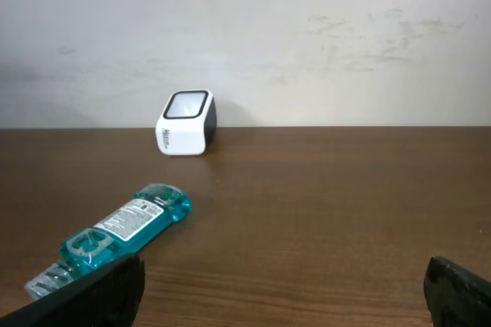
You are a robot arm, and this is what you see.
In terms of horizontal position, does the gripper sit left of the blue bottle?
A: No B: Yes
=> A: No
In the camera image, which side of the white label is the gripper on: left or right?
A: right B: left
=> A: right
